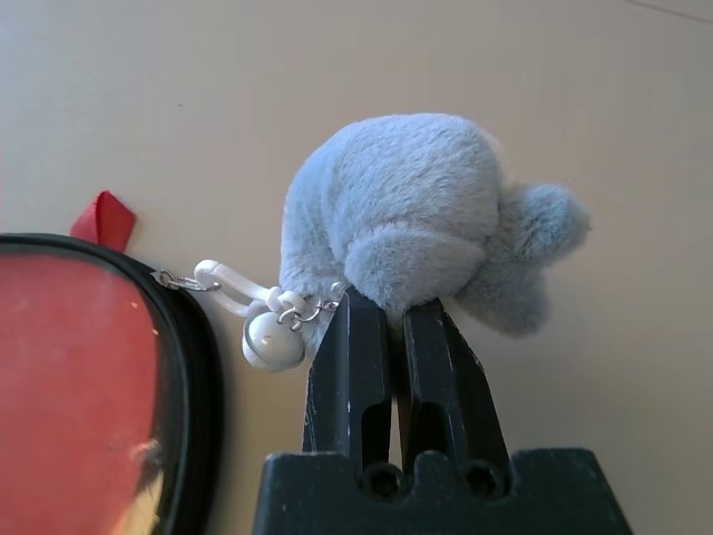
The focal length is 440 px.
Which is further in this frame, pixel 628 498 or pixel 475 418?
pixel 628 498

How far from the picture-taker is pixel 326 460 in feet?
0.199

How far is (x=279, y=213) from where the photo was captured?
0.736 feet

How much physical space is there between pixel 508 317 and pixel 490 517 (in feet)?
0.224

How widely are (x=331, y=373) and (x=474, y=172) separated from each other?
0.057 metres

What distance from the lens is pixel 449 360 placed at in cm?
9.0

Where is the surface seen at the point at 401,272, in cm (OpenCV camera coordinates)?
(1.2, 0.1, 9.9)

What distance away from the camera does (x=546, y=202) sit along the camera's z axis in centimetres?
10.9

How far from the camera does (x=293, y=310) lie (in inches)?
4.81

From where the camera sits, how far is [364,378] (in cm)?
8.3

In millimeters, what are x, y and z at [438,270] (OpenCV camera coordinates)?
(20, 1, 101)

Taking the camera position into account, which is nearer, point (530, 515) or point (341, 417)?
point (530, 515)

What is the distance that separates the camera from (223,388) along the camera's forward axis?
182mm

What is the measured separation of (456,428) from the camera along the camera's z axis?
7.6 centimetres

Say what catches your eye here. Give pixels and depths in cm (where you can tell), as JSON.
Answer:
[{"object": "white clip", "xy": [242, 288]}, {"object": "small grey plush charm", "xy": [401, 212], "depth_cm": 10.1}]

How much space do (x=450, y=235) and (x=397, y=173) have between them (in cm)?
1.9

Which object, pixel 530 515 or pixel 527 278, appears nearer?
pixel 530 515
